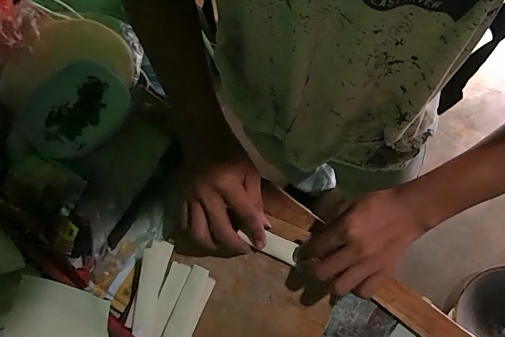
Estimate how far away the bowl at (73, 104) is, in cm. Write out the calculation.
Edges: (112, 72), (35, 150)
Actual size ≈ 15.5 cm
Size in pixels = sqrt((112 - 35)^2 + (150 - 72)^2) = 110 px
Focal length ≈ 360 px
Distance from the camera = focal length * actual size / size in pixels = 360 * 15.5 / 110 = 50.7 cm
